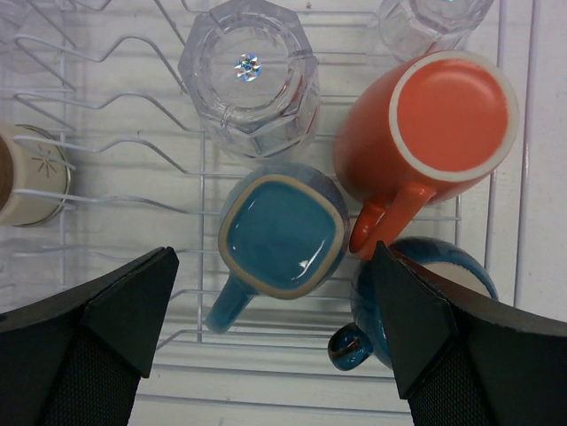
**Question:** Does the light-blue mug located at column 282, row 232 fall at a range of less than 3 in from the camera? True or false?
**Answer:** false

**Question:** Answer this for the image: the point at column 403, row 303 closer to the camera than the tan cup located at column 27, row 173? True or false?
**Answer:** true

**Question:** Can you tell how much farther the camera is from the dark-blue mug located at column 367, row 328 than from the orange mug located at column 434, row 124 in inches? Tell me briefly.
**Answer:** 2 in.

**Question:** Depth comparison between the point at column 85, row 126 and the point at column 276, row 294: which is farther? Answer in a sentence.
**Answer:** The point at column 85, row 126 is further away.

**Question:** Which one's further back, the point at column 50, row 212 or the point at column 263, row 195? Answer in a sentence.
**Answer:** The point at column 50, row 212 sits farther back.

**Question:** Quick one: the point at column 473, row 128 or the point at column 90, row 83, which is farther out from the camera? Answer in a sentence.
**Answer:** The point at column 90, row 83 sits farther back.

